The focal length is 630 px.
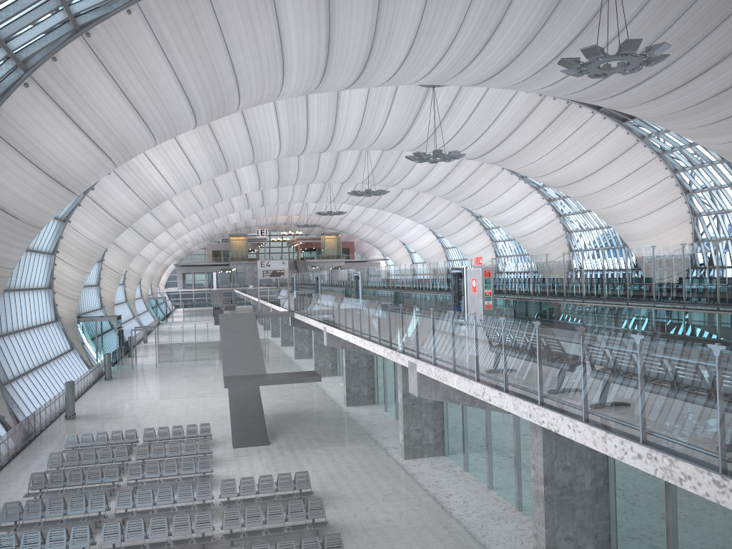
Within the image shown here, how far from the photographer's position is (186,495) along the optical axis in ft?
60.3

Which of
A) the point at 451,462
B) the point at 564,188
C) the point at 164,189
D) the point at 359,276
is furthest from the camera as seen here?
the point at 564,188

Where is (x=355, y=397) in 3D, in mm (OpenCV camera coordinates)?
(-538, 6366, 32917)

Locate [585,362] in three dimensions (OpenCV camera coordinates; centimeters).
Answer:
(241, 96, 698)

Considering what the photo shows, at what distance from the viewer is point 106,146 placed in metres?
26.1

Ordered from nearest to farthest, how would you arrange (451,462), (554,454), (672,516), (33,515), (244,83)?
(672,516), (554,454), (33,515), (451,462), (244,83)

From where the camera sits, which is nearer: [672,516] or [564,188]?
[672,516]

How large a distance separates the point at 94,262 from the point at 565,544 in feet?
131

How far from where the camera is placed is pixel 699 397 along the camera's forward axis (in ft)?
17.6

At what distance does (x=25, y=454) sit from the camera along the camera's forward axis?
983 inches

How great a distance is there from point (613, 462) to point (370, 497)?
26.1 ft

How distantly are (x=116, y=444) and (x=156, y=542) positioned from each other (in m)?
11.0

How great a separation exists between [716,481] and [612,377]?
149cm

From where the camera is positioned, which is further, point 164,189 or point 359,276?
point 164,189

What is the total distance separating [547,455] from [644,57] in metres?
16.1

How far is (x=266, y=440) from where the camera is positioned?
1008 inches

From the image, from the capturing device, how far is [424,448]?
918 inches

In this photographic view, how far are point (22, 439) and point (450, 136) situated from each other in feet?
116

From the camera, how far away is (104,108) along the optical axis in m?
24.3

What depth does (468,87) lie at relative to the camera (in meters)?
43.4

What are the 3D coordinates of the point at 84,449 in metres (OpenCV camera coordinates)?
(-10.66, 6.62, 24.03)

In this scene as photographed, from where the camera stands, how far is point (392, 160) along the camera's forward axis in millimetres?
63979

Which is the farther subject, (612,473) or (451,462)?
(451,462)
